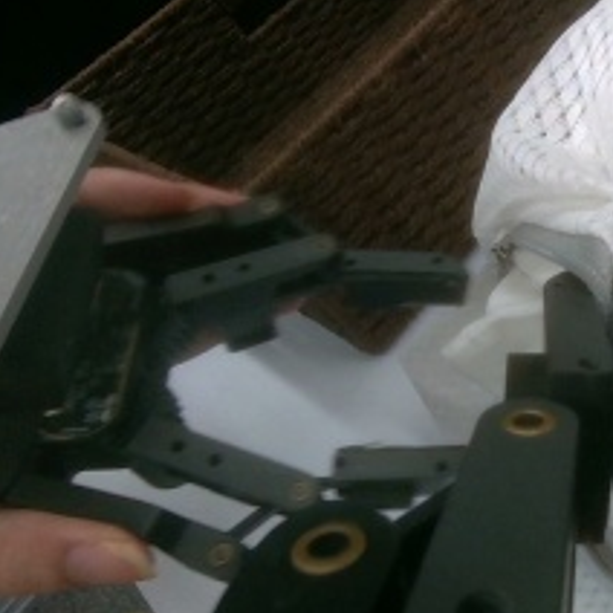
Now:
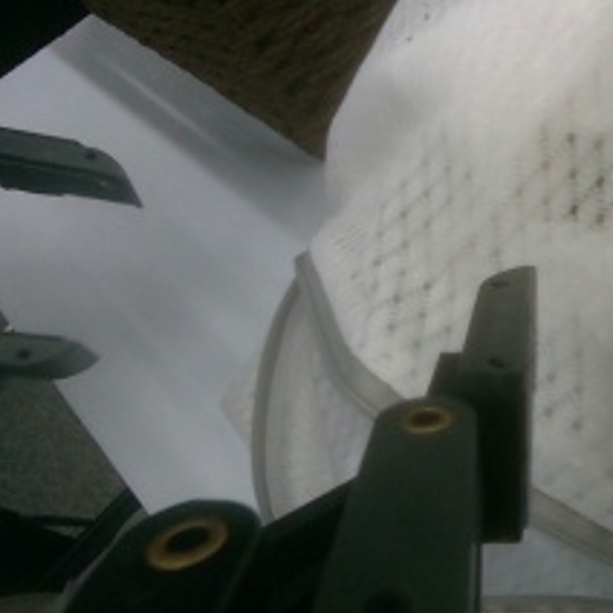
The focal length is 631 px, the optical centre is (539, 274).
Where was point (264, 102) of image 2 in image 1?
[322, 313]
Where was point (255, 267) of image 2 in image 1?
[320, 464]
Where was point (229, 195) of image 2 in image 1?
[293, 396]
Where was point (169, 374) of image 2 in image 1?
hidden
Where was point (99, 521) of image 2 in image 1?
out of view
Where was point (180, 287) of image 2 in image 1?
hidden
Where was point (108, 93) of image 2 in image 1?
hidden
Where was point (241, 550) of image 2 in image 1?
on the gripper
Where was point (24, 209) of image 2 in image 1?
hidden
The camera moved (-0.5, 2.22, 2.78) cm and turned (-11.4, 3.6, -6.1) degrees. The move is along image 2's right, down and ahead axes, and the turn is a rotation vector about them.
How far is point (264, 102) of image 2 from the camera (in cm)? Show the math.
Same point in image 1: (322, 313)
Lens distortion: small
Corrected for the turn = (322, 313) rotated by (11.4, -3.6, 6.1) degrees = (278, 160)
Disparity in y = 160 - 102 = 58 px
Pixels from centre = 160 - 274 = -114 px
Depth = (focal length * move down - pixels from centre * move ahead) / disparity = (631 * 2.22 - (-114) * 2.78) / 58 = (1400.82 - (-316.92)) / 58 = 1717.74 / 58 = 29.6 cm
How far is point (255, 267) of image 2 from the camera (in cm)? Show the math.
Same point in image 1: (320, 464)
Lens distortion: small
Corrected for the turn = (320, 464) rotated by (11.4, -3.6, 6.1) degrees = (271, 311)
Disparity in y = 311 - 267 = 44 px
Pixels from centre = 311 - 274 = 37 px
Depth = (focal length * move down - pixels from centre * move ahead) / disparity = (631 * 2.22 - 37 * 2.78) / 44 = (1400.82 - 102.86) / 44 = 1297.96 / 44 = 29.5 cm
